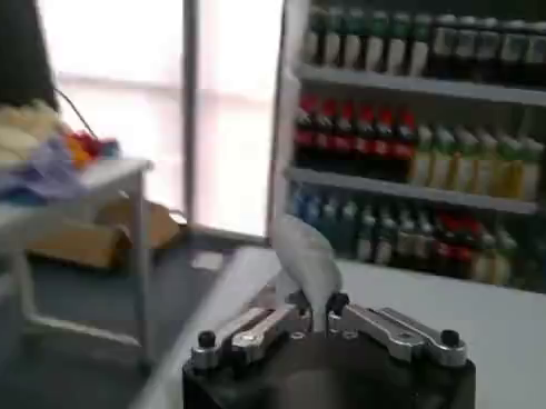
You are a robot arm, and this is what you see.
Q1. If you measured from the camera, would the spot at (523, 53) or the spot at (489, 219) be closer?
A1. The spot at (523, 53).

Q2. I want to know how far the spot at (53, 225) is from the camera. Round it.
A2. ~78 centimeters.

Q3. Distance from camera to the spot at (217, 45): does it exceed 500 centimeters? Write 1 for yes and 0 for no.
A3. 0

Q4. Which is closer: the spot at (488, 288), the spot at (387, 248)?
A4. The spot at (488, 288).

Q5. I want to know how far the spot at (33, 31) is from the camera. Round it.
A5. ~101 centimeters.

